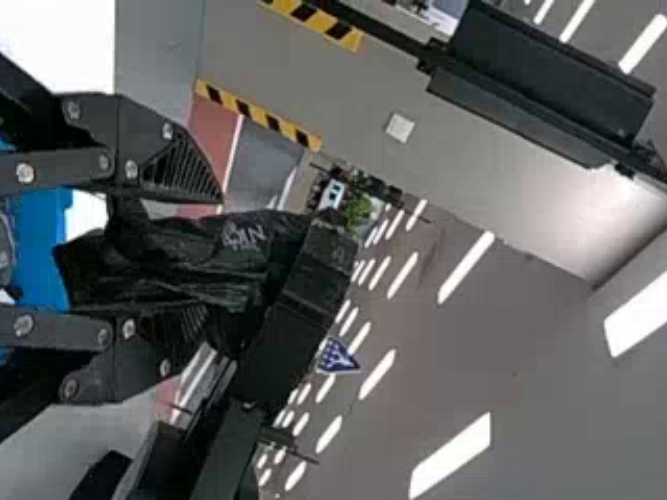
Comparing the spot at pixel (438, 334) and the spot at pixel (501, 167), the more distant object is the spot at pixel (438, 334).
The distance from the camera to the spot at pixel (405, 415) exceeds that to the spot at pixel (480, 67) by 3.04m.
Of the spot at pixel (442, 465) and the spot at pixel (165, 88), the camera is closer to the spot at pixel (165, 88).
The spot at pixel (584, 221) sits 2.42m from the camera.
